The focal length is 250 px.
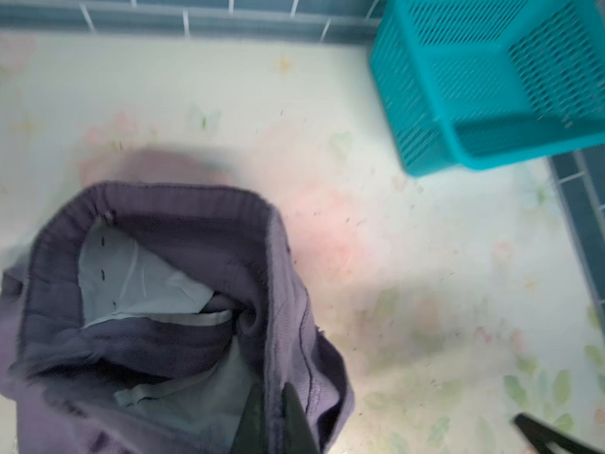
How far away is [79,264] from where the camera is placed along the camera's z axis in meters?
0.191

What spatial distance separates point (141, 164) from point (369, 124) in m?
0.328

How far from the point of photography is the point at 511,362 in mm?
406

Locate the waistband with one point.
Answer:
(193,220)

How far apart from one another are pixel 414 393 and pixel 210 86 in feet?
1.535

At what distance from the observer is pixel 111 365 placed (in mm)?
179

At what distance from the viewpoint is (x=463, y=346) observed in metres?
0.384

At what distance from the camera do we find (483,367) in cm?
38.7

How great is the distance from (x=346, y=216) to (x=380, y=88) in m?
0.194

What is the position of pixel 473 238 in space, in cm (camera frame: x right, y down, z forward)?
(26.5, 1.9, 43.4)

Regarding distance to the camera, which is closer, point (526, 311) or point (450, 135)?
point (450, 135)

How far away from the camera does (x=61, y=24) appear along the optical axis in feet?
0.971

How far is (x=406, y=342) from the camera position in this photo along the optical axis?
0.354 meters

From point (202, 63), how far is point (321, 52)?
0.612 ft

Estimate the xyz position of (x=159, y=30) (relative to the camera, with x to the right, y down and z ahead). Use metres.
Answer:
(-0.193, -0.247, 0.336)

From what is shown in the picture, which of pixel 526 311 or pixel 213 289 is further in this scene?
pixel 526 311

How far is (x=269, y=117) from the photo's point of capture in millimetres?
360

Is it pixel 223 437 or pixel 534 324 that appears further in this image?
pixel 534 324
